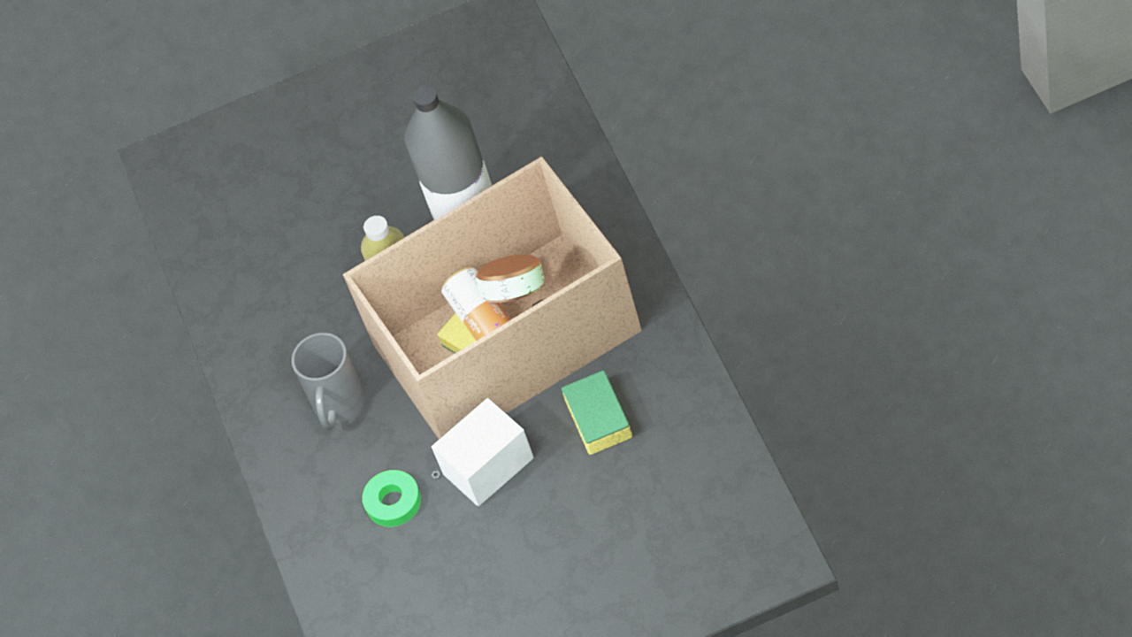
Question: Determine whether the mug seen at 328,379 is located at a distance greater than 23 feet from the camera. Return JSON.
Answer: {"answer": false}

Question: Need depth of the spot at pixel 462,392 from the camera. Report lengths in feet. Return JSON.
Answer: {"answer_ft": 11.7}

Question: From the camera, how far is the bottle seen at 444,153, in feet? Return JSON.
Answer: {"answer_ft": 11.8}

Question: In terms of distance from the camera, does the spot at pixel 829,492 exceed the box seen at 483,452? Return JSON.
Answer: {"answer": true}

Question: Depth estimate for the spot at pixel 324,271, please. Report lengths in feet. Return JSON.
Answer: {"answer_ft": 12.5}

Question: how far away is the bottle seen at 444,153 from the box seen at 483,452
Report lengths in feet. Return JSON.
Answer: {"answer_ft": 1.3}

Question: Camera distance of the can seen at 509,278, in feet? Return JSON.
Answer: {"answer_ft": 11.7}

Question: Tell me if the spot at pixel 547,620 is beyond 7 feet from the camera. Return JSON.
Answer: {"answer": true}

